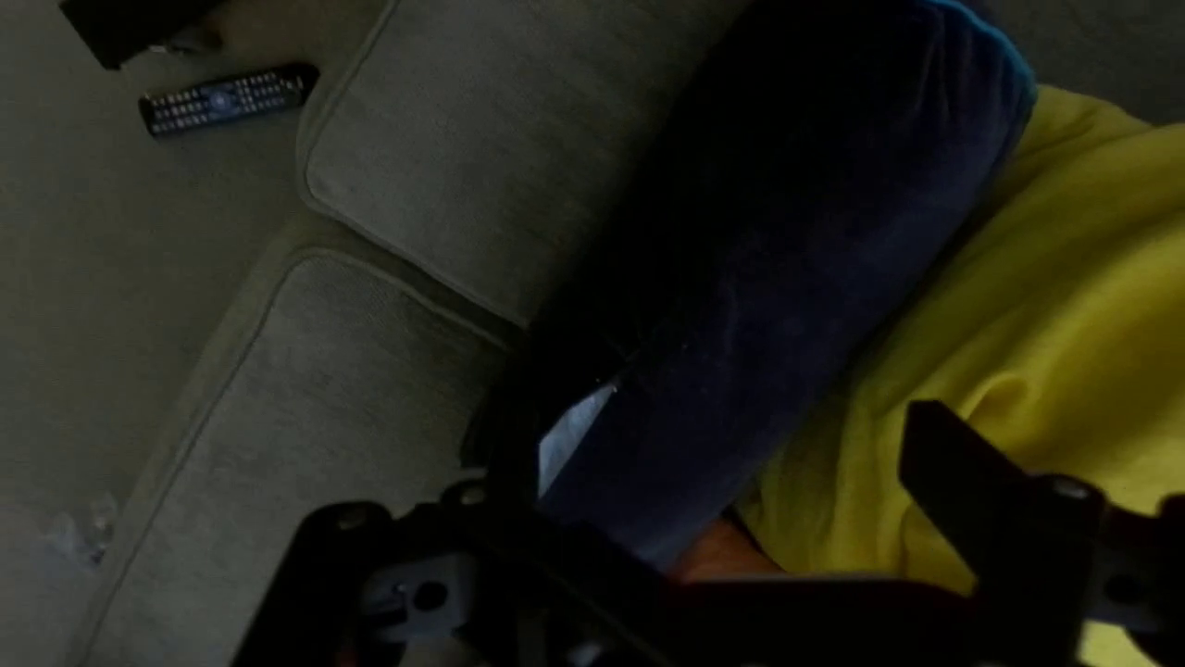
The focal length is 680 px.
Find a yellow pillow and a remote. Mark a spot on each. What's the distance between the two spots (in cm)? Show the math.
Yellow pillow: pixel (1064, 307), depth ≈ 34.1 cm
Remote: pixel (227, 97), depth ≈ 85.7 cm
Difference across the image ≈ 75.8 cm
Depth difference = 85.7 - 34.1 = 51.6 cm
Total distance = sqrt(difference across the image^2 + depth difference^2) = sqrt(75.8^2 + 51.6^2) = 91.7 cm
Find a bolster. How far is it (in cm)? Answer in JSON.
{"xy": [758, 268], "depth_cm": 37.6}
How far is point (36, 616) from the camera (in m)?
1.097
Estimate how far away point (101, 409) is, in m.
0.989
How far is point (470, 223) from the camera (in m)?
0.487
